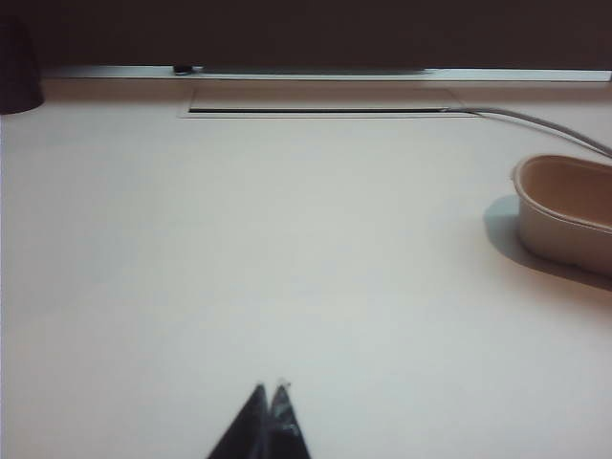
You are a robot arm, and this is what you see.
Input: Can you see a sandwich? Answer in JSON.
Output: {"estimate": false}
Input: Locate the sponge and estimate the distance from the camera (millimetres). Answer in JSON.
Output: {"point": null, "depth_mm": null}
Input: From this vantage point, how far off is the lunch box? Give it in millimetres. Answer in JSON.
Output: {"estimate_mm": 297}
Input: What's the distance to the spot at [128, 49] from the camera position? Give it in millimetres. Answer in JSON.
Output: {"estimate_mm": 631}
